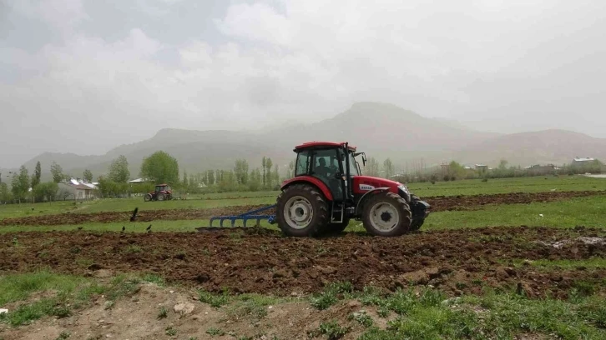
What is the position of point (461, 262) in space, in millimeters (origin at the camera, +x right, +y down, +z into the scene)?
(3067, 1788, 7898)

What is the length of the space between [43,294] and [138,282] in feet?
5.75

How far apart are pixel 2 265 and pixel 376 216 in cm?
995

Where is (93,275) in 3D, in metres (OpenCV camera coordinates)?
(-4.41, 2.22, 8.55)

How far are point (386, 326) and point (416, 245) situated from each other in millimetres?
5068

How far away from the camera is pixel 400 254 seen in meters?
8.71

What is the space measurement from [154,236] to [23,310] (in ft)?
23.9

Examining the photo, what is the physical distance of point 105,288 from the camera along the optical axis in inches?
293

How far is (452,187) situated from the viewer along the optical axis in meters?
47.0

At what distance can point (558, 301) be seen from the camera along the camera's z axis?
16.9 ft

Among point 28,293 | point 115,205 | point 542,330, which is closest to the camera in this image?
point 542,330

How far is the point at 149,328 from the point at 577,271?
685cm

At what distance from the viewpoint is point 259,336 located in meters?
5.19

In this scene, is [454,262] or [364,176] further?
[364,176]

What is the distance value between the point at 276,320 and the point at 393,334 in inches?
66.3

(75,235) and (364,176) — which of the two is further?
(75,235)

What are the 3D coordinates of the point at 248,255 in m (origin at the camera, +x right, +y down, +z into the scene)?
(-1.26, 1.98, 9.41)

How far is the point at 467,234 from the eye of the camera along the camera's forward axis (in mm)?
11312

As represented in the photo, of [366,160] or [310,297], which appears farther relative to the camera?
[366,160]

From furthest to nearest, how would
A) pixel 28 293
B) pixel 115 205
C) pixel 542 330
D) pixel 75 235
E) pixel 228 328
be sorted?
pixel 115 205 > pixel 75 235 > pixel 28 293 > pixel 228 328 > pixel 542 330

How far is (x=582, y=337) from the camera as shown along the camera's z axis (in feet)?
13.5

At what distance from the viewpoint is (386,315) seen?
493 cm

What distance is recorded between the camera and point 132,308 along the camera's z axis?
6.59 metres
